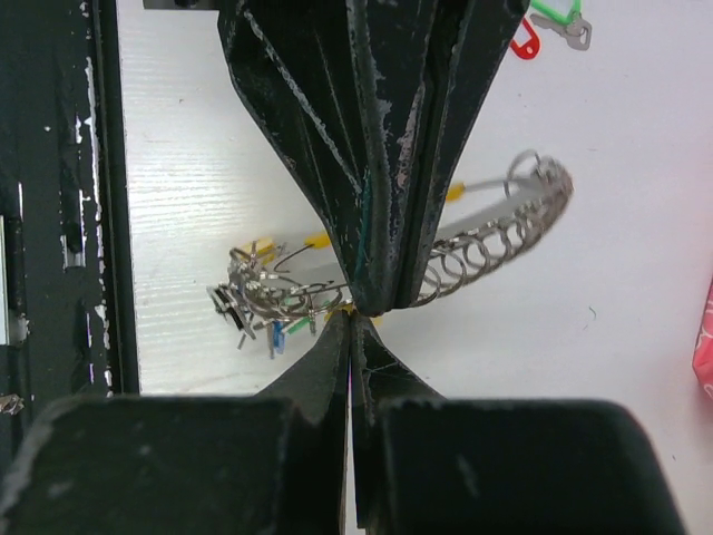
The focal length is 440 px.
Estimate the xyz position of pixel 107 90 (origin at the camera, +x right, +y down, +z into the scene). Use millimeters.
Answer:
(-146, -104, 252)

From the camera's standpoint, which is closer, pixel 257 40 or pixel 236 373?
pixel 257 40

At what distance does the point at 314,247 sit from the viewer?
0.271m

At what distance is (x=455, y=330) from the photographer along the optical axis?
0.288 m

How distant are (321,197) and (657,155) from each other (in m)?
0.340

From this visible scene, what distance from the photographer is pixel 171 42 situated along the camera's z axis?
0.263 m

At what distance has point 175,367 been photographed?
0.812ft

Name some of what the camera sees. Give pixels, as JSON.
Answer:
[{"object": "keyring", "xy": [501, 229]}]

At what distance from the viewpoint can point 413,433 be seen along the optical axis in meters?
0.032

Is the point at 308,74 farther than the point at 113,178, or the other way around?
the point at 113,178

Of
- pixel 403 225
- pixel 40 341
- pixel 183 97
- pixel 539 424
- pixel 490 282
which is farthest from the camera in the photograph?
pixel 490 282

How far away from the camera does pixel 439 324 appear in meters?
0.286

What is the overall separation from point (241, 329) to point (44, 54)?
0.191 meters

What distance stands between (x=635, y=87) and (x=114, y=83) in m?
0.375

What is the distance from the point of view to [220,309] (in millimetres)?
255

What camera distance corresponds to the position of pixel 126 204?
9.80 inches

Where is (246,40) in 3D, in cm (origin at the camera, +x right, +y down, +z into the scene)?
(-2.7, -5.5, 10.4)

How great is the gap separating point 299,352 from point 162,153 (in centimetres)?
14.4
